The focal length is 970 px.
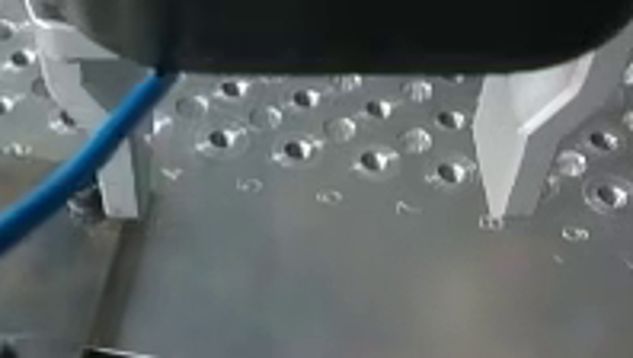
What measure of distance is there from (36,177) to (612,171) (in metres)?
0.15

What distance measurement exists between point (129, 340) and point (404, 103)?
4.10 inches

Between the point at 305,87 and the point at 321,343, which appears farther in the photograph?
the point at 305,87

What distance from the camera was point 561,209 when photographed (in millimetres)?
248

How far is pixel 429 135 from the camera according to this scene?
0.857 feet

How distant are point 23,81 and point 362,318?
0.11 meters

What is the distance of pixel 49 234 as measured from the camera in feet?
0.72

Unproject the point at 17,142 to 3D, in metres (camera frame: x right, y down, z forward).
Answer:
(-0.077, -0.009, 0.245)

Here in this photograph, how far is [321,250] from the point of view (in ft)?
0.76

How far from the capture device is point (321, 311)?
0.22m

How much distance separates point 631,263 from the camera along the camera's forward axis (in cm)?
23.9

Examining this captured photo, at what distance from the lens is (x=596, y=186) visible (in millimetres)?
256

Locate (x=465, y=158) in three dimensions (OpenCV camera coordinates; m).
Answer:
(0.039, -0.006, 0.257)

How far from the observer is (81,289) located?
0.697 ft

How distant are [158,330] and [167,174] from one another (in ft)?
0.15

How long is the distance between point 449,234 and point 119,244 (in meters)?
0.08

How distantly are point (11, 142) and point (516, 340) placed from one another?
0.434ft

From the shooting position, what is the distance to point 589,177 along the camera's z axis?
0.26 m

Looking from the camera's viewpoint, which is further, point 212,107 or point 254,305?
point 212,107

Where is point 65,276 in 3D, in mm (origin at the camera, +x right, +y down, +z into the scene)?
(-56, 22, 214)
